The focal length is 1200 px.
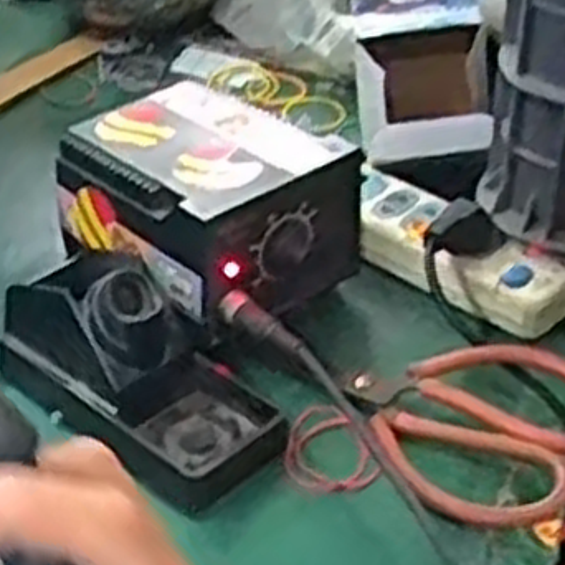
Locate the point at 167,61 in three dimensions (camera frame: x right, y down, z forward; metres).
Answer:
(-0.082, -0.156, 0.864)

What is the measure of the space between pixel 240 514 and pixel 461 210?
0.677ft

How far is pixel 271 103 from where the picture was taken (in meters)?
0.824

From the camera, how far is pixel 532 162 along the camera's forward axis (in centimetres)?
63.5

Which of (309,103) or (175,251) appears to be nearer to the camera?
(175,251)

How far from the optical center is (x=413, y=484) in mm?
563

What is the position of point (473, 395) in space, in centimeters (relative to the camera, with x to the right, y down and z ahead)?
(9.2, 5.6, 59.7)

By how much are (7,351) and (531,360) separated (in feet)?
0.862

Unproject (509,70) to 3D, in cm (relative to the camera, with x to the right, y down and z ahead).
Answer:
(11.0, -10.3, 61.7)

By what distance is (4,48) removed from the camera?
88.1 cm

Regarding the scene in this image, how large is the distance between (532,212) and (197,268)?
18.1cm

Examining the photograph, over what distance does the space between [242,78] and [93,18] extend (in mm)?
120

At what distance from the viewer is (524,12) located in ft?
1.950

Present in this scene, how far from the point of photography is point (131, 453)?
0.562 metres

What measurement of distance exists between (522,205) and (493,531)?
185mm

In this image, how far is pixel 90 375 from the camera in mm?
585

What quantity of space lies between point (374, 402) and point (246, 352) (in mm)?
71

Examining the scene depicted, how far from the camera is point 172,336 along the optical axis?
0.598 metres

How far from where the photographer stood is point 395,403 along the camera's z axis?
607 millimetres
